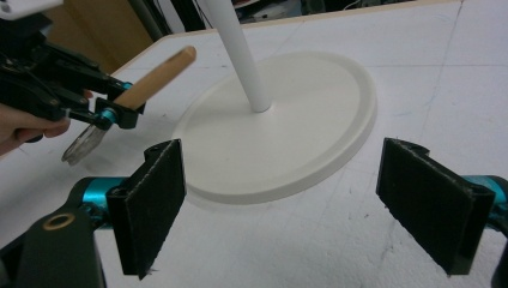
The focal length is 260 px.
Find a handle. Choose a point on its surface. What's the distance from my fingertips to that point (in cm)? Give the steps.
Where the fingertips would meet: pixel (274, 163), depth ≈ 11.2 cm
Handle: pixel (158, 76), depth ≈ 23.2 cm
Forward = object depth - fingertip depth = 23.2 - 11.2 = 12.0 cm
Right of the fingertips ≈ -9.3 cm
Down from the fingertips ≈ -6.9 cm
Total distance = √(forward² + right² + down²) = √(12.0² + (-9.3)² + (-6.9)²) = 16.7 cm
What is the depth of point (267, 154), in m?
0.21
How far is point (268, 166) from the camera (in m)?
0.20
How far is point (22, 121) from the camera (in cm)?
22.7
